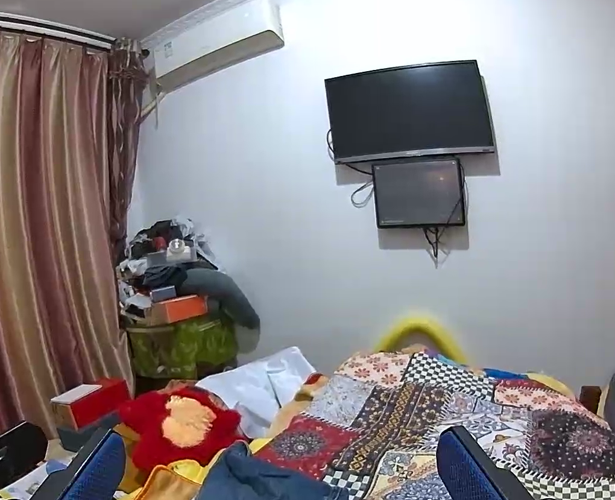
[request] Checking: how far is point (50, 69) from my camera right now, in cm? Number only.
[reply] 163.2
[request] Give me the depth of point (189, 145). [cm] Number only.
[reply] 215.7
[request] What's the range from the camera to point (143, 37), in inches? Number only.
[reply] 84.1
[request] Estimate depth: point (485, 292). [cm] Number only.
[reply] 155.1
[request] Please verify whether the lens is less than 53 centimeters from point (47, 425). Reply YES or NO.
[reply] NO
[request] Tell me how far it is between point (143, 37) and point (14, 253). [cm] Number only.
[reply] 172.1
